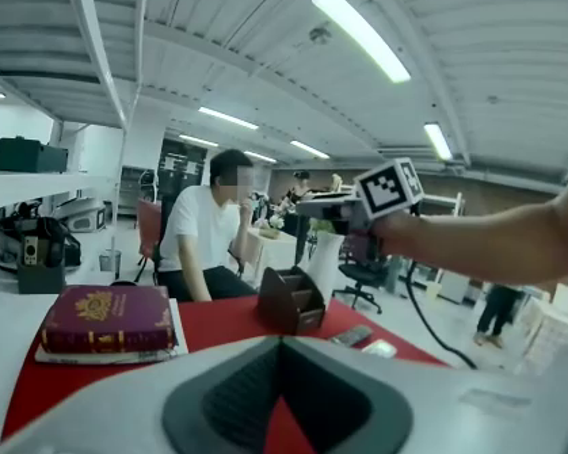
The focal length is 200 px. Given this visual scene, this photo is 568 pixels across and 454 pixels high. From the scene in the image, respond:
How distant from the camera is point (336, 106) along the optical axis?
3205 mm

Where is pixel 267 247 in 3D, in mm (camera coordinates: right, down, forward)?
(-164, 206, 2063)

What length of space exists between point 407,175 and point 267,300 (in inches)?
16.55

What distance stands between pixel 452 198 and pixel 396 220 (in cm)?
476.3

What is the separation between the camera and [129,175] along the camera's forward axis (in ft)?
13.682

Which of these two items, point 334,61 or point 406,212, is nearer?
point 406,212

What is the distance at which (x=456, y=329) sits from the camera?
6.791ft

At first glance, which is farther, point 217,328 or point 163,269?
point 163,269

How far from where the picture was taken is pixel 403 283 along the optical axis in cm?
363.3

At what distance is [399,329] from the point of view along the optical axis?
196.1cm

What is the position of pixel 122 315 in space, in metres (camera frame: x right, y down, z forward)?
(-0.277, 0.151, 0.277)

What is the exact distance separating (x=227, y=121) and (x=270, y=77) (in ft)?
7.946

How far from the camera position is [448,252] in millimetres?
243

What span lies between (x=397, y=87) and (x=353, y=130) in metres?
1.468

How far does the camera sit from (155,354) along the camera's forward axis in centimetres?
26.9

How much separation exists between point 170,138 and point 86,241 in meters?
4.733

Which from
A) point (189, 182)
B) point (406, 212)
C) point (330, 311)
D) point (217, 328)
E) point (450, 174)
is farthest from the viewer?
point (189, 182)

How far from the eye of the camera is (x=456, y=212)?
3.211m

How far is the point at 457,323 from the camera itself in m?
2.261

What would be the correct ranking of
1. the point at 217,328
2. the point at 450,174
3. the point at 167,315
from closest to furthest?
the point at 167,315 → the point at 217,328 → the point at 450,174

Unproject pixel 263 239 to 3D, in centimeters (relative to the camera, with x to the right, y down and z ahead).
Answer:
(-20.5, 12.3, 206.7)

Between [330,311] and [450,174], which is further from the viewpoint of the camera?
[450,174]

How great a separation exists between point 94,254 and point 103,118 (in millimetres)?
921
